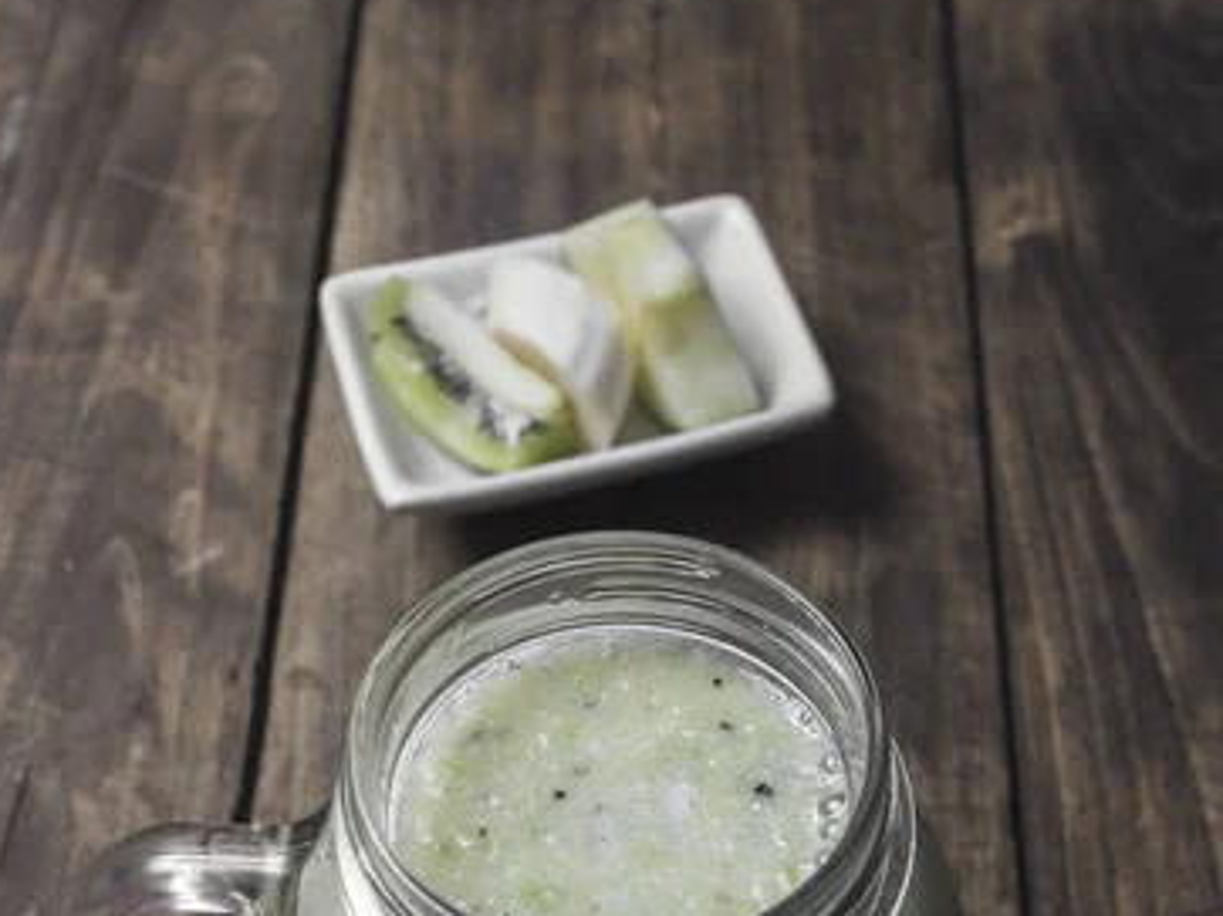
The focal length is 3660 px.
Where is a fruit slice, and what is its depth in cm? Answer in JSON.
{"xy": [663, 316], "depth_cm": 67.4}
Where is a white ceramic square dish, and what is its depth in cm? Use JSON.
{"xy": [640, 441], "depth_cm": 68.0}
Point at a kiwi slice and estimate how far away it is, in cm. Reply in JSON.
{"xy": [464, 383], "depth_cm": 67.6}
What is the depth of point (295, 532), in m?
0.676
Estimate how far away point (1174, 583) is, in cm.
66.4
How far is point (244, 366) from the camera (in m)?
0.704
